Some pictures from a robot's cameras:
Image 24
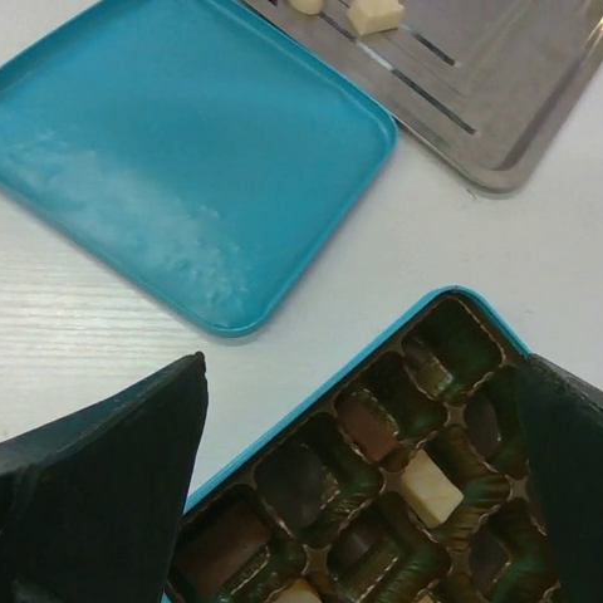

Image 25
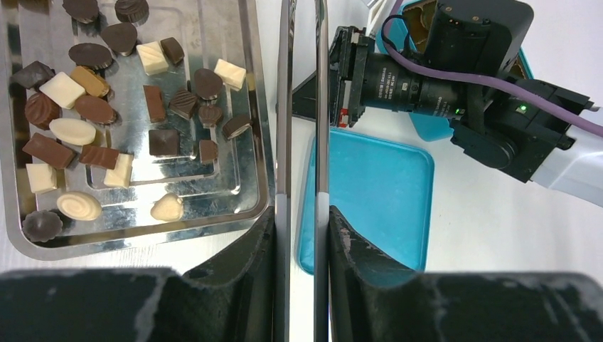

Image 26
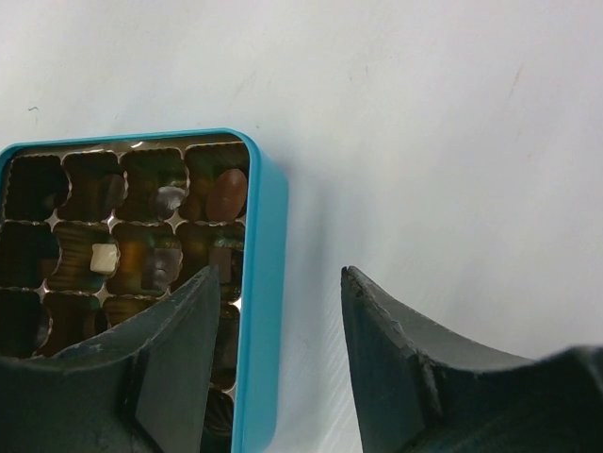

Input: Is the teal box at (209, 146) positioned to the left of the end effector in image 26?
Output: Yes.
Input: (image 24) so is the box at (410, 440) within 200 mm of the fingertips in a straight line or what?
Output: Yes.
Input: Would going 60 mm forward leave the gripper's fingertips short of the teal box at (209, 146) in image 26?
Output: Yes.
